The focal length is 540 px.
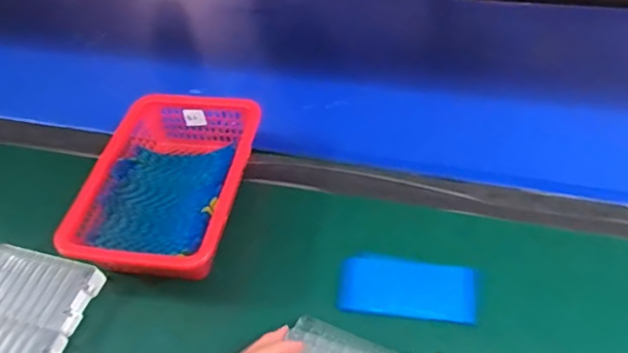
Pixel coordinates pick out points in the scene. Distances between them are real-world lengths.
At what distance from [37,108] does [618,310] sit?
2.672 ft

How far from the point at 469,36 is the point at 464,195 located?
28.9 centimetres

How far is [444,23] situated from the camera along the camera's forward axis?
0.78m

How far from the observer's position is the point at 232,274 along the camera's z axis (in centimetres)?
52.9

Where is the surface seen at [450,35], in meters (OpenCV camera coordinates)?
(0.194, -0.200, 0.767)

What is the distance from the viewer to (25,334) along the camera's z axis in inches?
19.24

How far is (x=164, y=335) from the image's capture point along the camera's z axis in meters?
0.48

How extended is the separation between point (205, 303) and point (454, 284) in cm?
23.1

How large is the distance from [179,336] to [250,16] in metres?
0.52

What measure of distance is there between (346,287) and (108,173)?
270mm

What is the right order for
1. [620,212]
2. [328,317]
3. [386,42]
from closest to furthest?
1. [328,317]
2. [620,212]
3. [386,42]

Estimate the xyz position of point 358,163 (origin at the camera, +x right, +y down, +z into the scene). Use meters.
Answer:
(0.051, -0.015, 0.617)

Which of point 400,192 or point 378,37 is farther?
point 378,37

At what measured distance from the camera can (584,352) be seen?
17.97 inches

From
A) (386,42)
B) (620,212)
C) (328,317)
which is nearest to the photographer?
(328,317)

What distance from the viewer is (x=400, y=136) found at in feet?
2.14

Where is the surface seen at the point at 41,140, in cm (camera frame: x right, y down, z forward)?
(-33.9, -4.5, 67.4)

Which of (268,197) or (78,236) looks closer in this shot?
(78,236)

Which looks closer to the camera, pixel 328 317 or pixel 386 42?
pixel 328 317

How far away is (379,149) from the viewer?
63.5 cm

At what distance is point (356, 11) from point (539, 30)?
25.6cm

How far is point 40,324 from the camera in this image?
0.49 meters

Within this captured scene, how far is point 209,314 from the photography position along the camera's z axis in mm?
496
